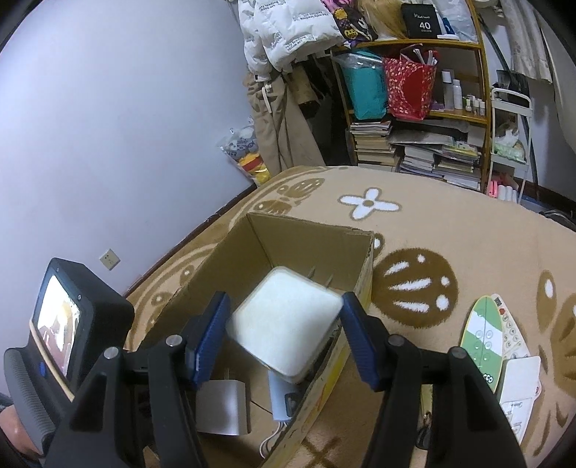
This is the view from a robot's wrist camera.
Next: the surface at (400, 241) or the surface at (203, 421), which is closer to the camera? The surface at (203, 421)
Compare the surface at (172, 346) with the surface at (371, 136): which one is closer to the camera? The surface at (172, 346)
Which sits further from the lens, the surface at (245, 84) or the surface at (245, 367)? The surface at (245, 84)
Could you estimate how far the surface at (435, 122) is from the camera, in m? 0.747 m
Compute the norm of the vector from the surface at (371, 136) to the surface at (245, 84). Answer in m. 0.681 m
